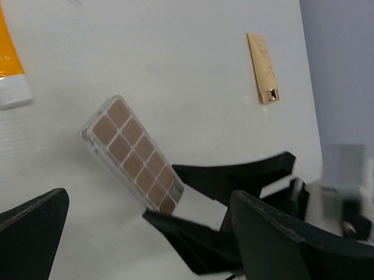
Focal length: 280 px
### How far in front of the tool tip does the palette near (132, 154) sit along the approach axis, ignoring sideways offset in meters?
Roughly 0.057 meters

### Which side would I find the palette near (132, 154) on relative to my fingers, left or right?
Left

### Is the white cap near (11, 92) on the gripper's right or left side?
Left

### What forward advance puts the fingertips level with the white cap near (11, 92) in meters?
Roughly 0.143 meters

